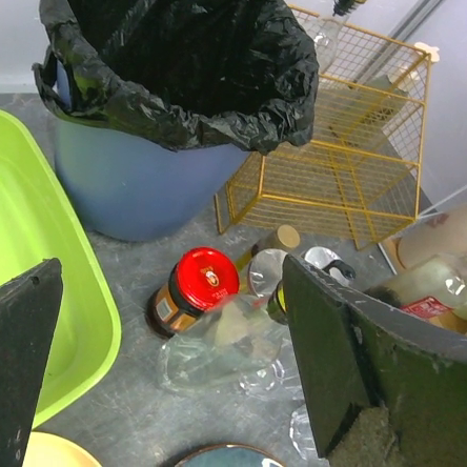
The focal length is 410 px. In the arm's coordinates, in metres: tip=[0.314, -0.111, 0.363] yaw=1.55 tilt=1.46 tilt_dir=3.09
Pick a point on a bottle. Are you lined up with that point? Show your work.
Bottle: at (445, 283)
Spot straight below the gripper: (74, 413)
Offset right in the picture ≈ 0.382 m
Offset up in the picture ≈ 0.126 m
Picture right, in the arm's axes = (cos(yaw), sin(yaw)) = (cos(1.55), sin(1.55)) = (0.021, 1.000)
Picture up, in the arm's axes = (-sin(yaw), cos(yaw)) = (-1.000, 0.021)
Move = offset right × picture right + offset up × picture up = 0.382 × (0.021, 1.000) + 0.126 × (-1.000, 0.021) = (-0.118, 0.385) m
Target = tip + move = (0.314, -0.111) + (-0.118, 0.385) = (0.196, 0.274) m
Distance to move = √((-0.118)² + 0.385²) = 0.403 m
Lined up (within 0.02 m)? 0.403 ≥ 0.02, so no
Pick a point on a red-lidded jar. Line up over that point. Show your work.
Red-lidded jar: at (204, 277)
Spot straight below the gripper: (74, 413)
Offset right in the picture ≈ 0.098 m
Offset up in the picture ≈ 0.108 m
Picture right, in the arm's axes = (cos(yaw), sin(yaw)) = (cos(1.55), sin(1.55)) = (0.021, 1.000)
Picture up, in the arm's axes = (-sin(yaw), cos(yaw)) = (-1.000, 0.021)
Move = offset right × picture right + offset up × picture up = 0.098 × (0.021, 1.000) + 0.108 × (-1.000, 0.021) = (-0.106, 0.100) m
Target = tip + move = (0.314, -0.111) + (-0.106, 0.100) = (0.208, -0.011) m
Distance to move = √((-0.106)² + 0.100²) = 0.146 m
Lined up already (within 0.02 m)? 0.146 ≥ 0.02, so no
